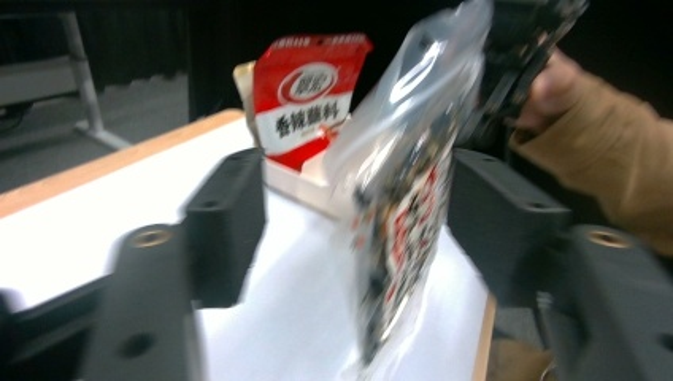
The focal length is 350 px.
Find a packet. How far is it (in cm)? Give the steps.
Position in the image: (310, 65)
Edges: (276, 161), (320, 35)
Size in pixels = √((320 - 276)² + (161 - 35)²) = 133 px
Physical size ≈ 17.1 cm
Depth = focal length × physical size / size in pixels = 350 × 17.1 / 133 = 45.0 cm
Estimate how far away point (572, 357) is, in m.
0.064
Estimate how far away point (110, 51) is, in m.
2.112
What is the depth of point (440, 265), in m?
0.429
